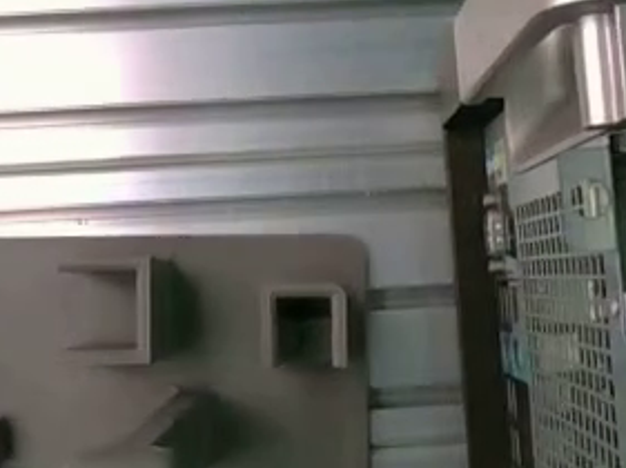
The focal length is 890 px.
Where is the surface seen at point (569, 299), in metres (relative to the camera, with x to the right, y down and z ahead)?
(0.072, 0.019, 0.248)

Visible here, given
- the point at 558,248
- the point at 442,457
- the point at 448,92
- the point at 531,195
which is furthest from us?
the point at 442,457

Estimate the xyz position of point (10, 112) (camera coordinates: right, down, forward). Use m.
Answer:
(-0.123, -0.049, 0.362)

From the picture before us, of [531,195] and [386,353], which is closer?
[531,195]

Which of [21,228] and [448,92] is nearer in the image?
[448,92]

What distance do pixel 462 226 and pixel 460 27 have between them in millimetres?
80

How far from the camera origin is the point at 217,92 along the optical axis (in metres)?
0.363

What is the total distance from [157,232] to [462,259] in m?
0.123

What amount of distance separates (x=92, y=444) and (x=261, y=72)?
0.536 feet

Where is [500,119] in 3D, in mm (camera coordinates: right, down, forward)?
(67, -41, 317)

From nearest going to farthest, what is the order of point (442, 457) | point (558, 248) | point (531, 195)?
1. point (558, 248)
2. point (531, 195)
3. point (442, 457)

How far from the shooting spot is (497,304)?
339mm

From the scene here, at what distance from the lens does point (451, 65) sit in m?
0.322

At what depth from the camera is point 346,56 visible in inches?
14.32

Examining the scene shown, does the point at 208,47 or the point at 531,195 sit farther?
the point at 208,47

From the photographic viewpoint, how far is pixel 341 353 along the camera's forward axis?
1.025ft

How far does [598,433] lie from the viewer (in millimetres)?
231

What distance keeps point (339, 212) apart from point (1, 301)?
0.139 metres

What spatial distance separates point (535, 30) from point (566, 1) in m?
0.019

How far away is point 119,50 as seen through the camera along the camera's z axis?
363 millimetres

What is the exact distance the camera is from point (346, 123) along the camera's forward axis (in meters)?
0.363

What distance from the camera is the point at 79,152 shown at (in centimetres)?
36.2

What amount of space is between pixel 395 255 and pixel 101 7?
157 millimetres
